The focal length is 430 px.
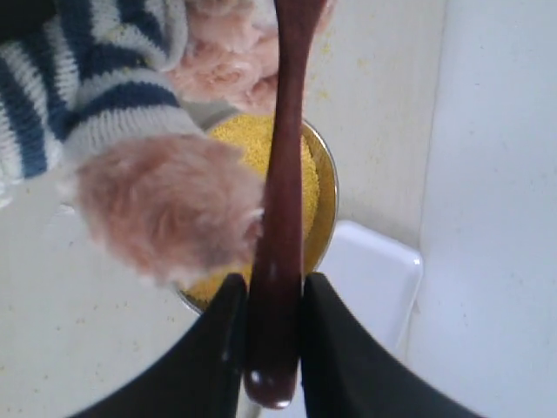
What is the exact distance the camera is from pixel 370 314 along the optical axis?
19.01 inches

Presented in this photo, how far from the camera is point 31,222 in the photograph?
0.804ft

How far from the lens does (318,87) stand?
0.373 metres

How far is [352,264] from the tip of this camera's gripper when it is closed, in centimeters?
33.9

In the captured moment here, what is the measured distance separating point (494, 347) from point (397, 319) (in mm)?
105

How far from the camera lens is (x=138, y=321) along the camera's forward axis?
29.9 centimetres

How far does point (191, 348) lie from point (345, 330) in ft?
0.100

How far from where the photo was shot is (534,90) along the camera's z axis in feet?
1.367

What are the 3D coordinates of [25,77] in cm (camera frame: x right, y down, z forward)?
(-6.8, -3.1, 11.7)

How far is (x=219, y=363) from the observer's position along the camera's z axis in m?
0.074

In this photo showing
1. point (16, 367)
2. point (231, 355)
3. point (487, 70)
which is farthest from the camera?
point (487, 70)

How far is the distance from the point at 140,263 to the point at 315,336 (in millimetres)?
56

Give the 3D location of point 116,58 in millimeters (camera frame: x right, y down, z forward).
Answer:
(-49, -40, 132)

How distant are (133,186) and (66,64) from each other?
41 mm

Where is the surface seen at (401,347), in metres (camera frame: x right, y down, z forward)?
(0.158, 0.197, 0.545)

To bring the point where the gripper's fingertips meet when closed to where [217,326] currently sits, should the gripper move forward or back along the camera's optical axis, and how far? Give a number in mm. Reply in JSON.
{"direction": "back", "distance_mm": 33}

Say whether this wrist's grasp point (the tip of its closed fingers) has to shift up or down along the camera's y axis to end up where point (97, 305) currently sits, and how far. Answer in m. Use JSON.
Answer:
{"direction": "down", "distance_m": 0.042}

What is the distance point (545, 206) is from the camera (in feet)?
1.372

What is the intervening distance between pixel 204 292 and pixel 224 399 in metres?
0.216

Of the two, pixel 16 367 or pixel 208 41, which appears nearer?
pixel 208 41

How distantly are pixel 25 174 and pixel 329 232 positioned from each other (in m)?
0.223

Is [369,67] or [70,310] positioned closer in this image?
[70,310]

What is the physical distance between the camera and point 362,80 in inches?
16.13

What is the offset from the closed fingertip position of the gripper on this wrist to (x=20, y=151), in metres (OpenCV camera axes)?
(-0.071, -0.043, 0.000)

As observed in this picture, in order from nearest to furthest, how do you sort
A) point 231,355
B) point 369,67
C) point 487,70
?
1. point 231,355
2. point 369,67
3. point 487,70

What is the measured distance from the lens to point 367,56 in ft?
1.341

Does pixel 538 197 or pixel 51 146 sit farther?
pixel 538 197
